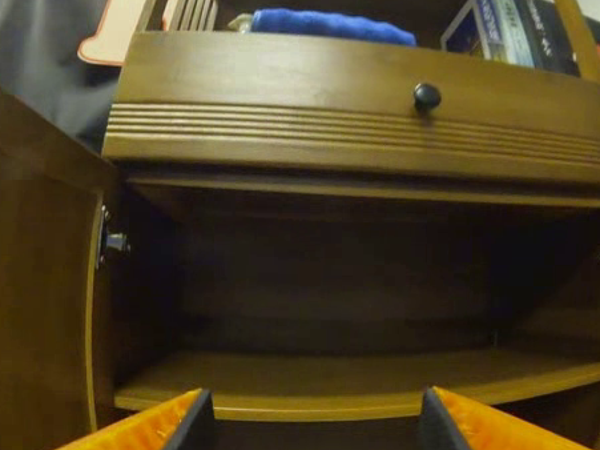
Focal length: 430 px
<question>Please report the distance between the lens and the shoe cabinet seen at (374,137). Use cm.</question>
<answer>33.7</answer>
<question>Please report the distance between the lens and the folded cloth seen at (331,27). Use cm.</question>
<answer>38.4</answer>
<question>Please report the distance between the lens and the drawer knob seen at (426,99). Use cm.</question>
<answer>33.2</answer>
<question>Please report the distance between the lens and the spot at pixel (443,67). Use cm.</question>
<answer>36.4</answer>
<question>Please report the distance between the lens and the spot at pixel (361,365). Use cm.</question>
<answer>53.0</answer>
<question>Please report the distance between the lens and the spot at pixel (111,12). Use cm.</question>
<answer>70.5</answer>
